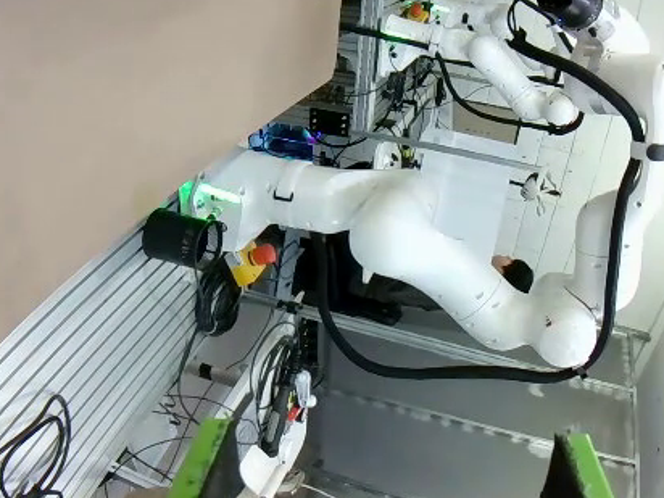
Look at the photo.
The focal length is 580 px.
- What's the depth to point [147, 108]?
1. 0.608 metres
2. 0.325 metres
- 1
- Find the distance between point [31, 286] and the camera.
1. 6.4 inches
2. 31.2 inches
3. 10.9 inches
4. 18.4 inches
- 4
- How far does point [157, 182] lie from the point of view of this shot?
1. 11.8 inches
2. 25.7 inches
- 2
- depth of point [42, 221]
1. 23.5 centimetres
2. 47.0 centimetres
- 2
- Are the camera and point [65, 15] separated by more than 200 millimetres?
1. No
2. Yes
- 2
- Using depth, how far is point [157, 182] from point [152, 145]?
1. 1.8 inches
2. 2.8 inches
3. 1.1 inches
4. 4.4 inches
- 1
